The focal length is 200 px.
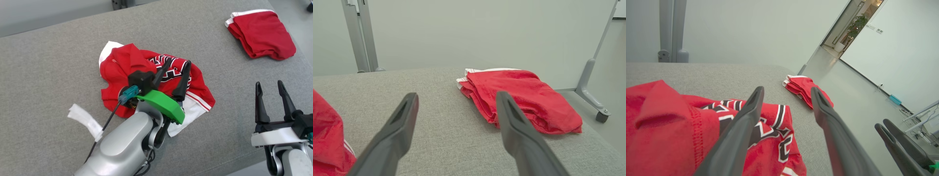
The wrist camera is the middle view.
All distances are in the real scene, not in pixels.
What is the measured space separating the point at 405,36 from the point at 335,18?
0.228m

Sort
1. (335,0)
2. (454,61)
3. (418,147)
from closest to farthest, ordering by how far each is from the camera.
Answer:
(418,147)
(335,0)
(454,61)

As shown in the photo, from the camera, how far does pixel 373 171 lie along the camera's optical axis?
0.064 meters

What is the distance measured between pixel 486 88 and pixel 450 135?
90mm

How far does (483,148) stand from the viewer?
263mm

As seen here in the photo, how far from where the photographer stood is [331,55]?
63.2 cm

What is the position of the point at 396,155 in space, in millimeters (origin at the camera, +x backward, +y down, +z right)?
(-79, 28, -30)

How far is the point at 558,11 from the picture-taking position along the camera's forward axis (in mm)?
789

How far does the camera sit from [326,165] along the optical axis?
0.556 ft

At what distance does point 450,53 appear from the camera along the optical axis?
76.4 cm

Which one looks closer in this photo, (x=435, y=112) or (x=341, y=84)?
(x=435, y=112)

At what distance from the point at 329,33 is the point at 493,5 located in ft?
1.875

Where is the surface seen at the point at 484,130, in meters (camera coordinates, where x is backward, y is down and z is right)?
(-0.291, 0.062, 0.021)

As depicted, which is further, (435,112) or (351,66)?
(351,66)

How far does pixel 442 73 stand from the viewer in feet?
1.463

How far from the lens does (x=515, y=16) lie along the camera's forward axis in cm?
75.3

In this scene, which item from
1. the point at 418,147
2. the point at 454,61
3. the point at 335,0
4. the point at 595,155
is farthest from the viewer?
the point at 454,61

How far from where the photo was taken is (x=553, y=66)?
0.928 meters

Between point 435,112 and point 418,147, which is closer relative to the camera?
point 418,147

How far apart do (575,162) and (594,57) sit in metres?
0.855

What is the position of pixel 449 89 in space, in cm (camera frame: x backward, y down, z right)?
(-38.0, 0.4, -4.0)

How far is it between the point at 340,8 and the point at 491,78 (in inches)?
21.80

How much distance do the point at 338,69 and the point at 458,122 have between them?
1.948ft
